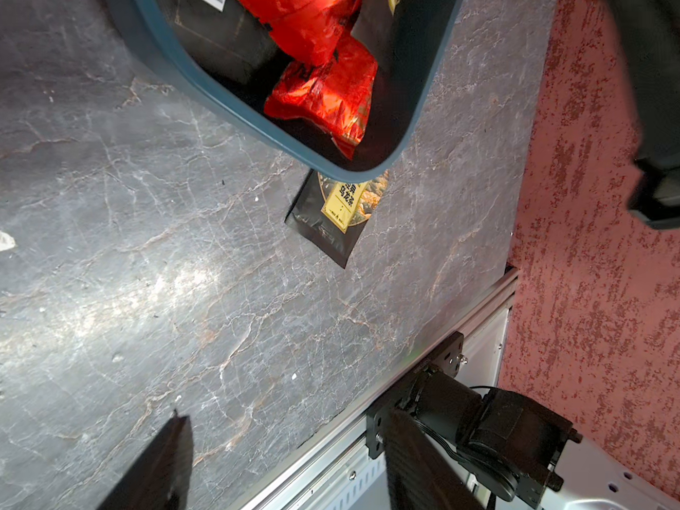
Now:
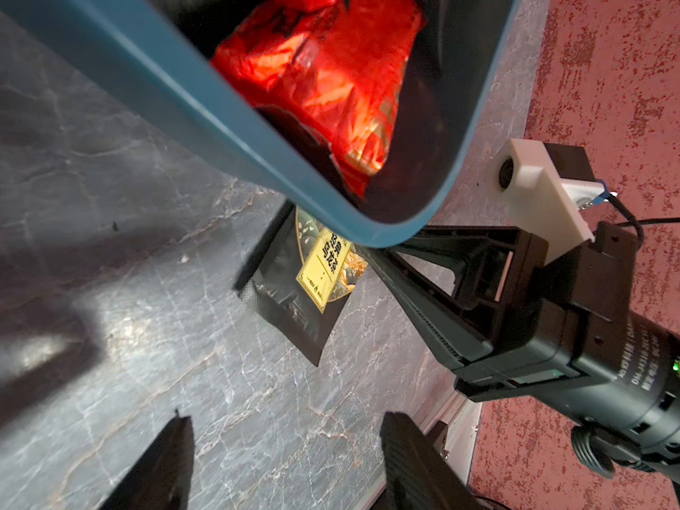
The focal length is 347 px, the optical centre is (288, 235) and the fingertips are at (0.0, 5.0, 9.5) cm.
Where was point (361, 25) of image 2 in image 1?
[344, 67]
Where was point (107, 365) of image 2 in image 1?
[222, 254]
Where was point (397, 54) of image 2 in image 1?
[366, 79]
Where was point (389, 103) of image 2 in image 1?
[363, 106]
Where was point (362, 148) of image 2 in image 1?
[349, 132]
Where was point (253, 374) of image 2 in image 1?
[299, 270]
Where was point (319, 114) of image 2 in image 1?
[325, 116]
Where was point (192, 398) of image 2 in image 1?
[264, 279]
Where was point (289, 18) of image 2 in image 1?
[306, 69]
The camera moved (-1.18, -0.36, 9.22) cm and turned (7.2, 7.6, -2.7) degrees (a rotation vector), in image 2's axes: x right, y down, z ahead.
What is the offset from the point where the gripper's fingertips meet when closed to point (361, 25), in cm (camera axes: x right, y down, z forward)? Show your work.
Match in image 1: (344, 67)
Lens distortion: small
Corrected for the turn = (344, 67) rotated by (-7.2, -7.6, 2.7) degrees = (302, 121)
Shift in y = 121 - 25 = 96 px
Pixels from centre = 121 - 235 = -114 px
Depth = (focal length * move down - pixels from centre * move ahead) / shift = (347 * (-0.36) - (-114) * 9.22) / 96 = (-124.92 - (-1051.08)) / 96 = 926.16 / 96 = 9.6 cm
Right of the camera ~ 2.0 cm
Down from the camera ~ -5.5 cm
Offset = (right, down, depth) - fingertips = (2.0, -5.5, 9.6) - (0.0, 5.0, 9.5) = (2.0, -10.5, 0.1) cm
Would closing now pinch that exact spot? no
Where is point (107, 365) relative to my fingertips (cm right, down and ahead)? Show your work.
Match in image 1: (222, 254)
Lens distortion: small, but non-square pixels can throw off triangulation
Depth by eye ~ 10.8 cm
Right of the camera ~ -5.7 cm
Down from the camera ~ 3.8 cm
Offset = (right, down, depth) - fingertips = (-5.7, 3.8, 10.8) - (0.0, 5.0, 9.5) = (-5.7, -1.2, 1.3) cm
Would closing now pinch that exact spot? no
